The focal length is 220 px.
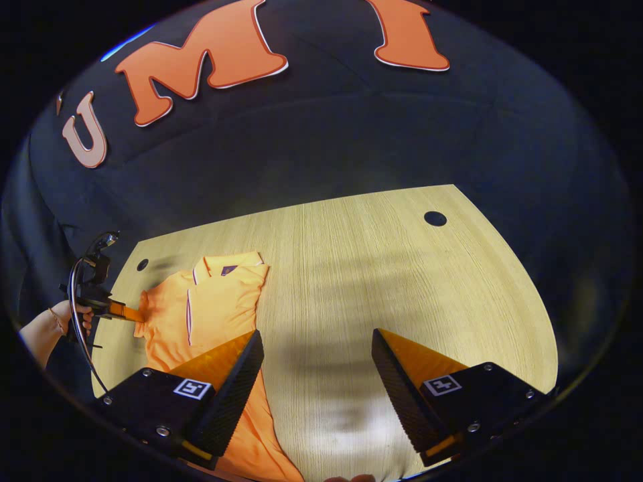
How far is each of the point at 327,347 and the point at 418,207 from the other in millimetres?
395

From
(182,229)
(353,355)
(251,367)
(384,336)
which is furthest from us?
(182,229)

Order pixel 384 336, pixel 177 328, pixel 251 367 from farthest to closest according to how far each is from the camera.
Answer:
pixel 177 328, pixel 384 336, pixel 251 367

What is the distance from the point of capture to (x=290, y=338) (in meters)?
0.292

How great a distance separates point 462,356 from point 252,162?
56.5 cm

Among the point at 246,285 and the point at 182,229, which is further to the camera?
the point at 182,229

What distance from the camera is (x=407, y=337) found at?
0.258m

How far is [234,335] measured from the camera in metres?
0.296

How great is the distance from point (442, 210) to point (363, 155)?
9.10 inches

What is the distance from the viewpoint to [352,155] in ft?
1.430

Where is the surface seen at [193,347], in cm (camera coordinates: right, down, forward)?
(-21.8, 20.6, 27.8)

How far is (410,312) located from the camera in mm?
286

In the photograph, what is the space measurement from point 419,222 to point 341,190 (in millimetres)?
215

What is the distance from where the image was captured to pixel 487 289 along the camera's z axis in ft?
0.895

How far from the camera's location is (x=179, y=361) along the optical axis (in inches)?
9.85

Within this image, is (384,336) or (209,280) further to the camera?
(209,280)

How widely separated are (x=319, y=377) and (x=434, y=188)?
55.7 cm

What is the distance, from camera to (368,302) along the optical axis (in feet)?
1.038

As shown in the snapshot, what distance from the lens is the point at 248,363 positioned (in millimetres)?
101

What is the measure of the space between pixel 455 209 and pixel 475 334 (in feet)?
1.089

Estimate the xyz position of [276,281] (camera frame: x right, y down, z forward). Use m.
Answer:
(-0.083, 0.085, 0.385)

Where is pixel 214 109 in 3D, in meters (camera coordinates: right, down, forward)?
(-0.202, -0.294, 0.305)

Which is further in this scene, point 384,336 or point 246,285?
point 246,285
